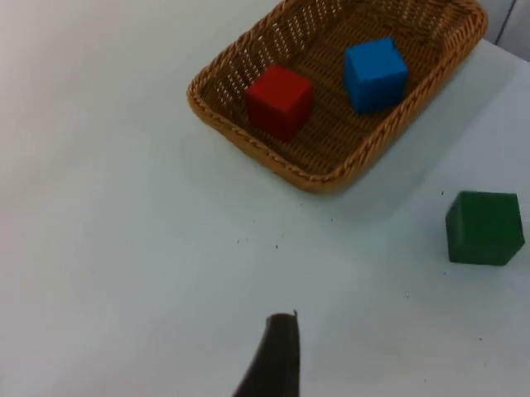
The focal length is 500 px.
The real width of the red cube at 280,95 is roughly 72 millimeters.
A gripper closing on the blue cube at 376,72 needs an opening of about 67 millimeters.
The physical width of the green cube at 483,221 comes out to 64 millimeters.
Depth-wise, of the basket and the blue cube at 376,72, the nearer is the blue cube.
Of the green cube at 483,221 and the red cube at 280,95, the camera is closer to the green cube.
